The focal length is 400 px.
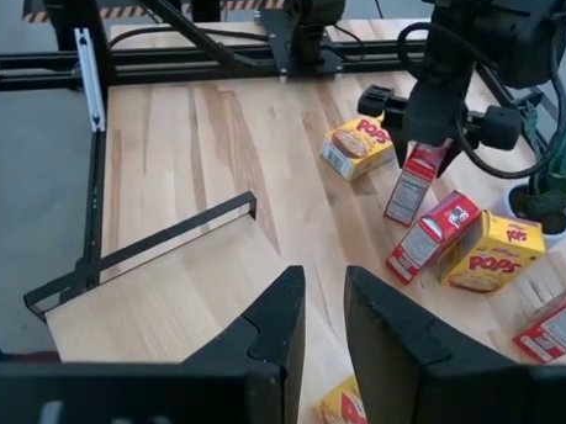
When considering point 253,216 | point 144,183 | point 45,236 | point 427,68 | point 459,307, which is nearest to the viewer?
point 253,216

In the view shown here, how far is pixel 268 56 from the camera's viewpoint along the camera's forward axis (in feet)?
2.519

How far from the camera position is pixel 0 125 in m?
1.708

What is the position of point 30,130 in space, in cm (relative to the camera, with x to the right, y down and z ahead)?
(-108.0, -35.1, 170.6)

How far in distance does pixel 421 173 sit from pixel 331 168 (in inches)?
6.70

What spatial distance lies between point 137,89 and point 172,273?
1.515 ft

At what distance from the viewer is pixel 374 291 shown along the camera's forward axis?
3.40 inches

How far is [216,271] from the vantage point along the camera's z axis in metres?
0.359

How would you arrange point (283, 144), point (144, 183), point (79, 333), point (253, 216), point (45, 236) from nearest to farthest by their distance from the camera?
1. point (79, 333)
2. point (253, 216)
3. point (144, 183)
4. point (283, 144)
5. point (45, 236)

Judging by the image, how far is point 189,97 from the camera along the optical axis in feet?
2.284

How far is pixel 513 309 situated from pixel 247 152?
0.448 m

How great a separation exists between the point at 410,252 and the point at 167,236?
297 millimetres

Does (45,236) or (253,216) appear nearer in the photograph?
(253,216)

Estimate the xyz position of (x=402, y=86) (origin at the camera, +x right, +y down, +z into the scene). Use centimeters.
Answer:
(23.4, -24.5, 77.7)

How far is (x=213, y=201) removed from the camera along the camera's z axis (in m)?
0.579

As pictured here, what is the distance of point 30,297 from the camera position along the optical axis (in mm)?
298

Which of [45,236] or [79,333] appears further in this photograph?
[45,236]

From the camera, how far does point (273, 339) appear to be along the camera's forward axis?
0.214 ft

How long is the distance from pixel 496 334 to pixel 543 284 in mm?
119

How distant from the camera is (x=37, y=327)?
4.133 ft

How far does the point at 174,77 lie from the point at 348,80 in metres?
0.324

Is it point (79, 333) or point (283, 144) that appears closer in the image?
point (79, 333)

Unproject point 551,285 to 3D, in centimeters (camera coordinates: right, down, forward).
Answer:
(38.5, 10.5, 56.0)
